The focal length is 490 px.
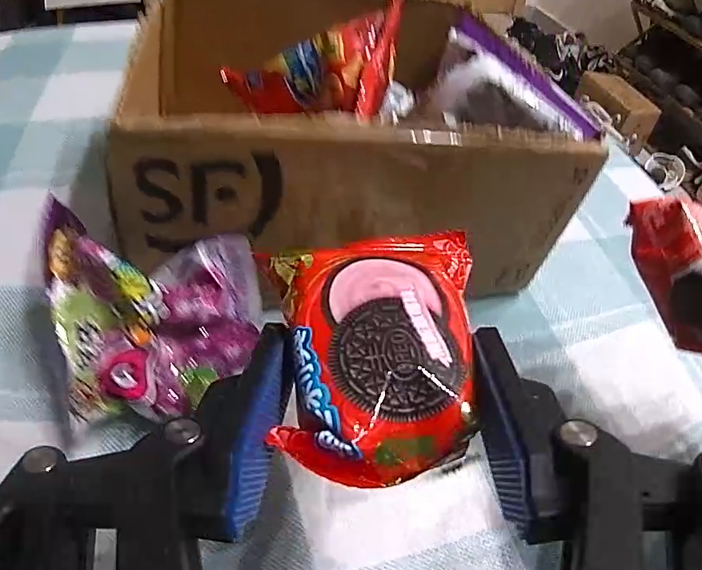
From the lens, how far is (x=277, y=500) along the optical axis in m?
0.218

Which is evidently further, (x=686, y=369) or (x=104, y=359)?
(x=686, y=369)

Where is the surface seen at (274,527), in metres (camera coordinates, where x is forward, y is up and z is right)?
(0.209, -0.114, -0.037)

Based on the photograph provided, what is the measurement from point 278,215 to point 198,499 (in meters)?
0.150

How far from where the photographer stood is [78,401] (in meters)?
0.186

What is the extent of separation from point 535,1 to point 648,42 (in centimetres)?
115.4

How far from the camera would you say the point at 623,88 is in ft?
5.900

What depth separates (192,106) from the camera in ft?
1.119

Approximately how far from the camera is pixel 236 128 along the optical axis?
17.8cm

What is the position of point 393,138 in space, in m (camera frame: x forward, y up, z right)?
(0.193, 0.059, 0.017)

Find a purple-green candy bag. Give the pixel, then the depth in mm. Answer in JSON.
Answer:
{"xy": [148, 334], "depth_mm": 198}

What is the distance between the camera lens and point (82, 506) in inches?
2.86

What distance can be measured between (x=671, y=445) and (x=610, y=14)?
9.386ft

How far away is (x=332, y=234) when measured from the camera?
22.6 cm

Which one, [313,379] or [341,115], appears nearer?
[313,379]

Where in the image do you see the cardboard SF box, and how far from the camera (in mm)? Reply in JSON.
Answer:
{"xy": [316, 198], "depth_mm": 207}

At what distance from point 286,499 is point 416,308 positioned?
14.4 centimetres

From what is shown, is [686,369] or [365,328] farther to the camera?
[686,369]

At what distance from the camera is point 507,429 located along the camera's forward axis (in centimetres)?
9.3

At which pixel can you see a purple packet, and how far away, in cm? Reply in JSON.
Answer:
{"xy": [508, 86], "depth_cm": 24.4}

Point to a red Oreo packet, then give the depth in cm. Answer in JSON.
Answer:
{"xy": [388, 358], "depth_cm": 11.9}
